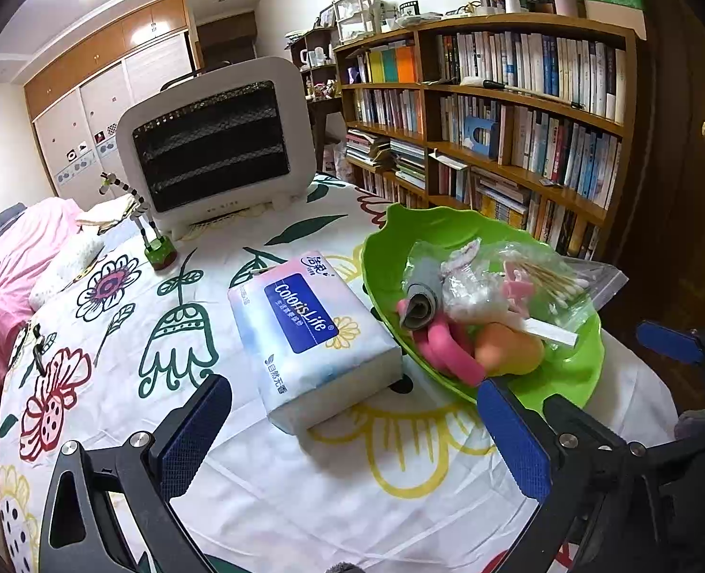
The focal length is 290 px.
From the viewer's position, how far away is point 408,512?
0.135 meters

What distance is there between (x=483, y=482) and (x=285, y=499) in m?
0.127

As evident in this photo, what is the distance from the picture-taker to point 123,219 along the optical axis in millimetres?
1658

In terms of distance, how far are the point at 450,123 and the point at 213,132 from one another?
96.2 centimetres

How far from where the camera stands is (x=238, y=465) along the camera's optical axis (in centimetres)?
16.5

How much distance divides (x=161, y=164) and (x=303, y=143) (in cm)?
22.8

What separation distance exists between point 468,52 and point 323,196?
859 mm

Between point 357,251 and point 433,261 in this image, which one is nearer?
point 433,261

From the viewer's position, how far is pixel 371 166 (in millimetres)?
1529

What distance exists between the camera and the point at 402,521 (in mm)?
131

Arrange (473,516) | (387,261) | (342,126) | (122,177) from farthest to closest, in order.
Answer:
(122,177), (342,126), (387,261), (473,516)

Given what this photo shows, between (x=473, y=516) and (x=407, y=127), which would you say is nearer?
(x=473, y=516)

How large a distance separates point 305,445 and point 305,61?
2573 millimetres

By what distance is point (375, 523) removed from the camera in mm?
132

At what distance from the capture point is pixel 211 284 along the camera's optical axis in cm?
30.9

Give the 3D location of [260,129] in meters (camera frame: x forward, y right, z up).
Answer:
(0.366, -0.133, 0.228)

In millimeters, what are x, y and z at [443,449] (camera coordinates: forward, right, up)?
(163, 59, -106)

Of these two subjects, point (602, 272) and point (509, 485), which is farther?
point (602, 272)

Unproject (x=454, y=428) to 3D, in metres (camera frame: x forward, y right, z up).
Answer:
(0.172, 0.069, -0.095)

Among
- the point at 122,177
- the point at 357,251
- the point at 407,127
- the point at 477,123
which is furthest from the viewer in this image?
the point at 122,177

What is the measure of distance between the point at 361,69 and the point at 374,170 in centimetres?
64.9

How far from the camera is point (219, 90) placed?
313mm

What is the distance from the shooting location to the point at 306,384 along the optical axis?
15.7 centimetres
